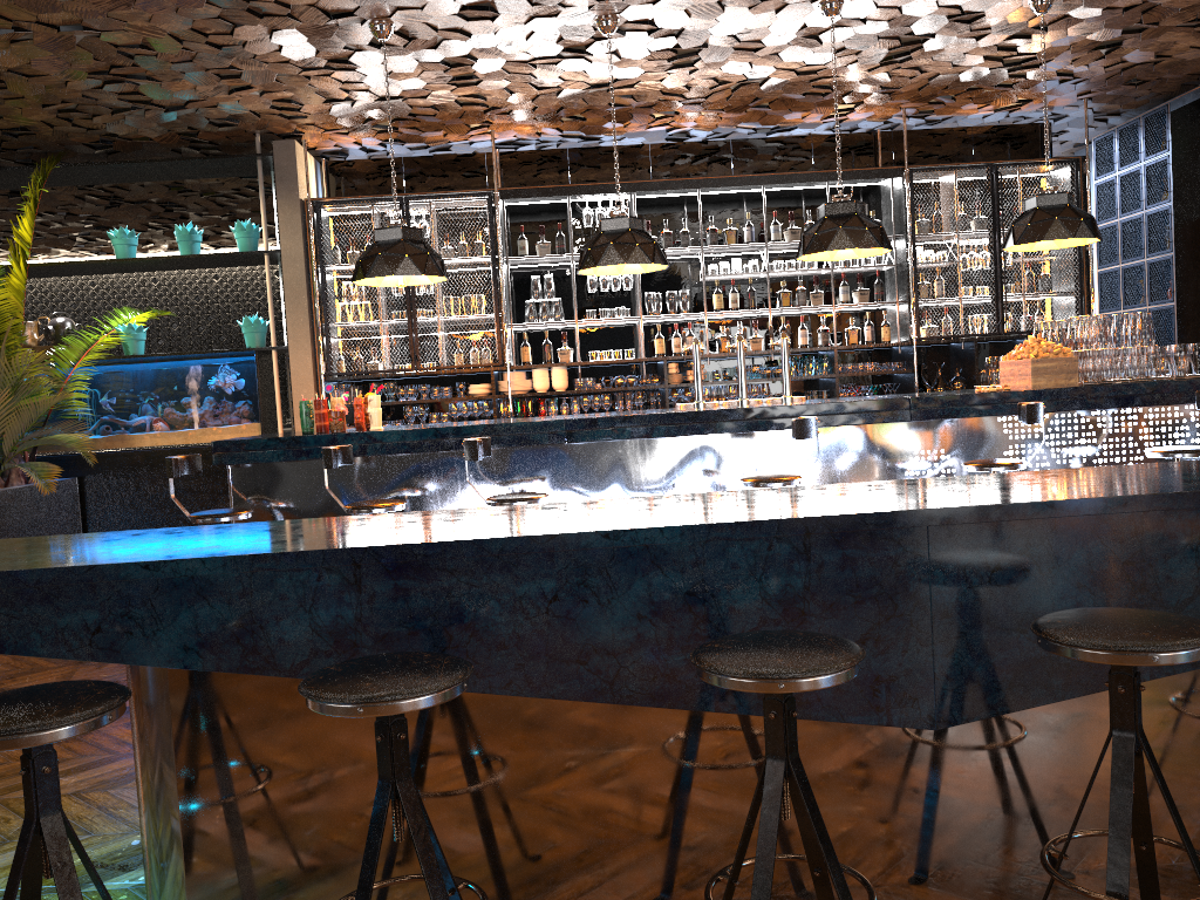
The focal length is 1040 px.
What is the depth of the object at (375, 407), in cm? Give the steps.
Opposite edges: (373, 384), (375, 430)
Actual size: about 27.5 cm
Size in pixels = sqrt((375 - 373)^2 + (430 - 384)^2) = 46 px
Depth = focal length * actual size / size in pixels = 1040 * 27.5 / 46 = 621.7 cm
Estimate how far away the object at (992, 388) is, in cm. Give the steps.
Opposite edges: (974, 390), (1010, 387)
Actual size: about 21.8 cm
Size in pixels = sqrt((1010 - 974)^2 + (390 - 387)^2) = 36 px
Depth = focal length * actual size / size in pixels = 1040 * 21.8 / 36 = 629.8 cm
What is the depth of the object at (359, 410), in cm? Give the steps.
Opposite edges: (358, 389), (358, 431)
Actual size: about 26.1 cm
Size in pixels = 431 - 389 = 42 px
Depth = focal length * actual size / size in pixels = 1040 * 26.1 / 42 = 646.3 cm
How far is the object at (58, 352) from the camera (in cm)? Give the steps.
Opposite edges: (32, 349), (76, 352)
Actual size: about 38.0 cm
Size in pixels = sqrt((76 - 32)^2 + (352 - 349)^2) = 44 px
Depth = focal length * actual size / size in pixels = 1040 * 38.0 / 44 = 898.2 cm
